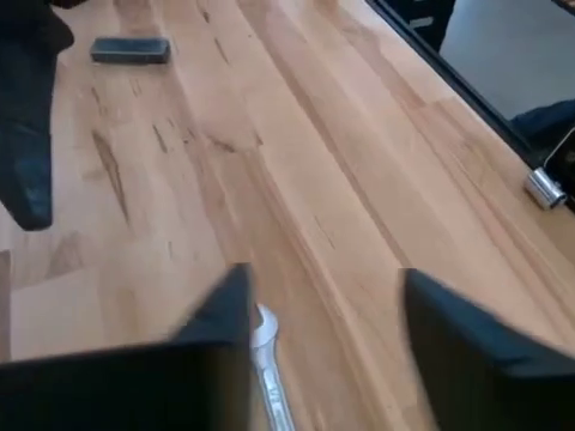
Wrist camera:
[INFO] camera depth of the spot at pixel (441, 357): 7.9 centimetres
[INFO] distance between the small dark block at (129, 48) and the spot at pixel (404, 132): 26.0 centimetres
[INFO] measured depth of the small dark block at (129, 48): 36.9 centimetres
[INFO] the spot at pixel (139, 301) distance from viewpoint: 23.4 centimetres
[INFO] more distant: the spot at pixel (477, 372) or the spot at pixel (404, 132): the spot at pixel (404, 132)
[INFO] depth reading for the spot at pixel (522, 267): 23.7 centimetres
